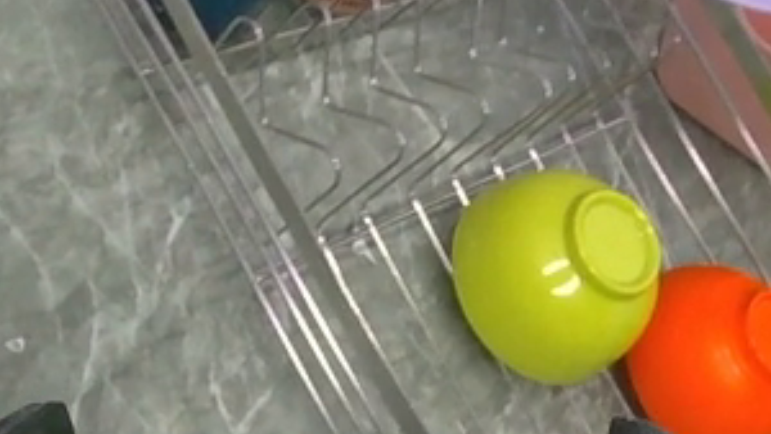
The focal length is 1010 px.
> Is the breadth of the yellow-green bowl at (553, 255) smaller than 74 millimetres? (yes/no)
no
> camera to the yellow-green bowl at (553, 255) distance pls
The depth is 46.7 centimetres.
